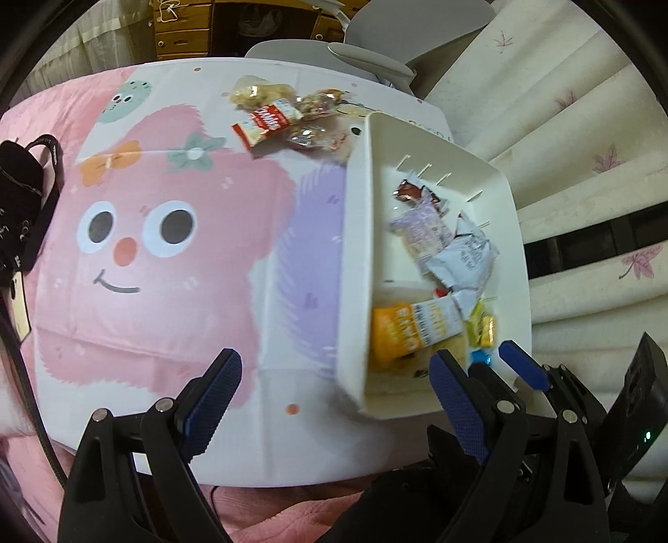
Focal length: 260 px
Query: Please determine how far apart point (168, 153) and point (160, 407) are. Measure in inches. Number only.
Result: 12.6
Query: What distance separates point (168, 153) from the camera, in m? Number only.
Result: 0.251
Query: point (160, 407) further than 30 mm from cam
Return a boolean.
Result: True
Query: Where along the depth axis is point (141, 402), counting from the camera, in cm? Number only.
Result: 19.4
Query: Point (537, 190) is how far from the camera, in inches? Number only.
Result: 11.2
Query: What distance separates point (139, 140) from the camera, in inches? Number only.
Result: 9.4
